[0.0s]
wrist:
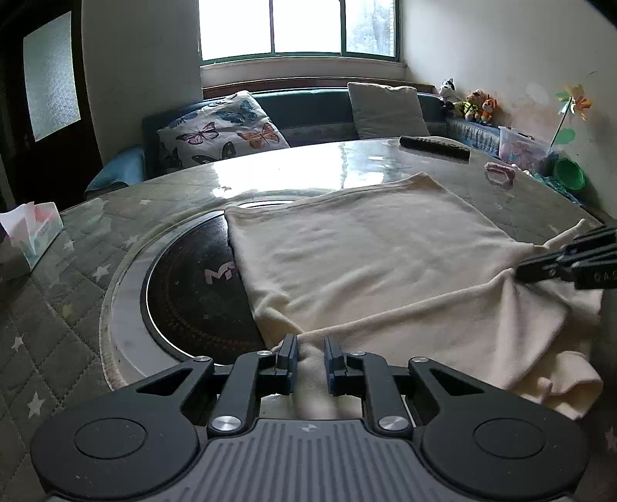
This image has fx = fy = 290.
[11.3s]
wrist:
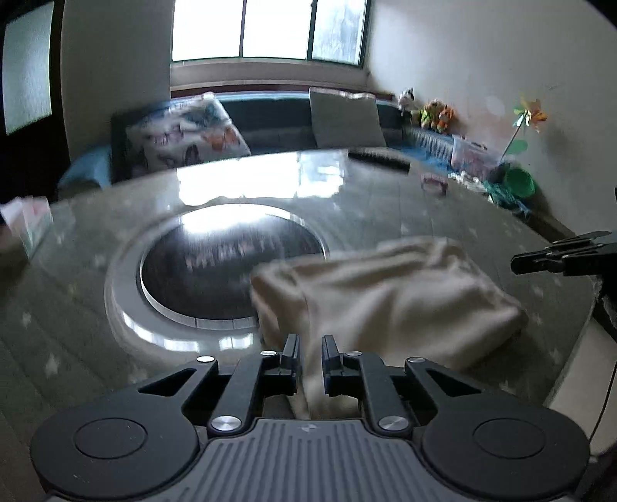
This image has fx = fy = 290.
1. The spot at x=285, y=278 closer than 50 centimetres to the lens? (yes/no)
yes
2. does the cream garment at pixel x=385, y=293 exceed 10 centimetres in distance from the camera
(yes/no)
yes
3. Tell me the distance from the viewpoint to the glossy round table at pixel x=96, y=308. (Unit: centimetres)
I'd estimate 24.9 centimetres.
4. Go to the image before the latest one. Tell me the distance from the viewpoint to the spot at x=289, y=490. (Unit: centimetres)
It's 4.2 centimetres away.
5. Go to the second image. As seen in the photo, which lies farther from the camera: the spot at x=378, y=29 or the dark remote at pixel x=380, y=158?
I think the spot at x=378, y=29.
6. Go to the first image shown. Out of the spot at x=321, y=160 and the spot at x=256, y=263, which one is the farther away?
The spot at x=321, y=160 sits farther back.
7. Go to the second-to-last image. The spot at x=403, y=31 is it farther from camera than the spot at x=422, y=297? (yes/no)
yes
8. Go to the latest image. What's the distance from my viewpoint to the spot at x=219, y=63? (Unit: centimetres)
191.6 centimetres or so.
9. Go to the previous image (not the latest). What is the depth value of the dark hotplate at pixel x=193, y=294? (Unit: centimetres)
About 23.5 centimetres.
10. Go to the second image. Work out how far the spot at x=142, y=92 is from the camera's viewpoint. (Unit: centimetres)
I'd say 136.6 centimetres.
